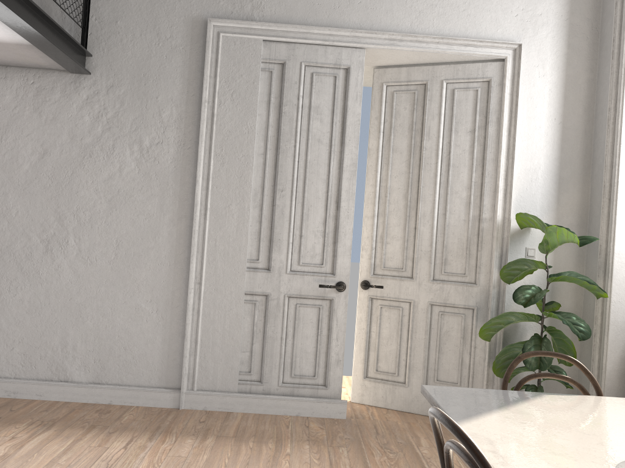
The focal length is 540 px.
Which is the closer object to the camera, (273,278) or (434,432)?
(434,432)

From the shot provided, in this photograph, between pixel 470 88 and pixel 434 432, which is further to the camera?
pixel 470 88

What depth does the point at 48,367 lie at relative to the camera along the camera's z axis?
4.04m

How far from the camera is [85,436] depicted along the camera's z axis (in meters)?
3.37

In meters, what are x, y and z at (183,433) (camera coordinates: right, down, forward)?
(-0.84, 1.27, 3.53)

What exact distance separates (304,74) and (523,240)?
2.10 meters

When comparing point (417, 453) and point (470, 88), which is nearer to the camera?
point (417, 453)

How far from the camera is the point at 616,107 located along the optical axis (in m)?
3.86

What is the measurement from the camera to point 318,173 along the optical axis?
4.14m

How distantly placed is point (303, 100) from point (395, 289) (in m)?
1.67

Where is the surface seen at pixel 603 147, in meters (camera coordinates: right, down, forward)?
(2.15, -0.67, 4.00)

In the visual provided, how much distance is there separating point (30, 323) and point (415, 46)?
3573mm

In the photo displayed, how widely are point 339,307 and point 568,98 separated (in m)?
2.38

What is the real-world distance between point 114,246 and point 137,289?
368 millimetres

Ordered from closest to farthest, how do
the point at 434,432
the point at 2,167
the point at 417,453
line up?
the point at 434,432 → the point at 417,453 → the point at 2,167

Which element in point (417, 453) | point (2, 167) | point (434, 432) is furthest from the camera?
point (2, 167)

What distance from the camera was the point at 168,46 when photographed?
408 centimetres

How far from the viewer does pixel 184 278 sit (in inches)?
160

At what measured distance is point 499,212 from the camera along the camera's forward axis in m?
4.12

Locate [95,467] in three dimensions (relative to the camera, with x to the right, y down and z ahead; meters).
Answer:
(-1.18, 1.24, 2.94)

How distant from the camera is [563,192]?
4142 mm

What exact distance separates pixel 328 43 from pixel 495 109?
138cm

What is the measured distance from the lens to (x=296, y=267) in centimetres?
413
